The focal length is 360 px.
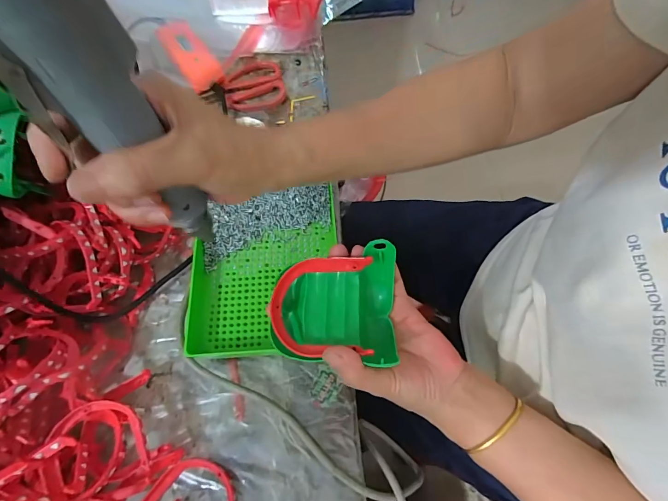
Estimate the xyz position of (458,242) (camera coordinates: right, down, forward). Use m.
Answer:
(0.169, -0.010, 0.485)

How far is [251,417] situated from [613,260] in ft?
1.02

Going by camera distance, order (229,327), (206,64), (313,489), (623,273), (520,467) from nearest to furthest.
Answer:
(623,273)
(520,467)
(313,489)
(229,327)
(206,64)

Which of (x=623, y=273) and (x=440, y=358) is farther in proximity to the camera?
(x=440, y=358)

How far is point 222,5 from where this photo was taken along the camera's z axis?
0.57 metres

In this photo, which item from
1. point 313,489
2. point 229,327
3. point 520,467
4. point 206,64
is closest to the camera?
point 520,467

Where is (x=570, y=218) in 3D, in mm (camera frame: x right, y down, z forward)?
(174, -24, 263)

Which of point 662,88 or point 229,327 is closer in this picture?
point 662,88

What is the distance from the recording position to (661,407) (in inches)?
7.10

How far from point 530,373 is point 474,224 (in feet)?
0.73

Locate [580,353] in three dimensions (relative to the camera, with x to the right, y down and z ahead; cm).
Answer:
(16.6, 7.0, 24.0)

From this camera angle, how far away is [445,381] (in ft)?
0.92

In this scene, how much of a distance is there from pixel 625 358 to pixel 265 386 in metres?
0.28

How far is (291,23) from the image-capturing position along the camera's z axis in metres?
0.56

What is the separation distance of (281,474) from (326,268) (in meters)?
0.19

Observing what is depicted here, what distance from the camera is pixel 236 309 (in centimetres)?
36.9

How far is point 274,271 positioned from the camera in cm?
38.6

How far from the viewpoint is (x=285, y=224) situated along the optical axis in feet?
1.33

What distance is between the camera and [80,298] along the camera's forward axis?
1.216ft

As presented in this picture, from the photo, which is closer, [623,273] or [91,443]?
[623,273]

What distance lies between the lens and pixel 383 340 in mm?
291

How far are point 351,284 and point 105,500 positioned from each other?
272 millimetres
